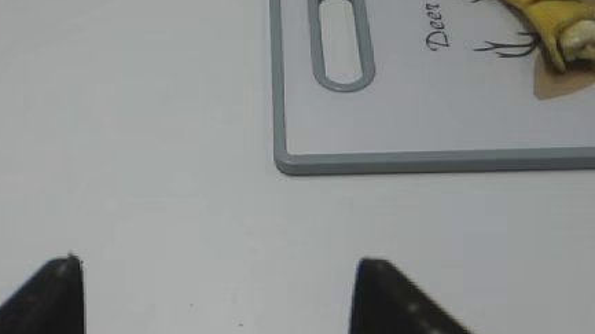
### You're trying to reach the board at (441, 101). Move left or right?
[1] right
[2] left
[1] right

### Along the approach direction, how far is the board at (441, 101) past the fingertips?
[1] 304 millimetres
[2] 630 millimetres
[3] 1305 millimetres
[4] 2704 millimetres
[1] 304 millimetres

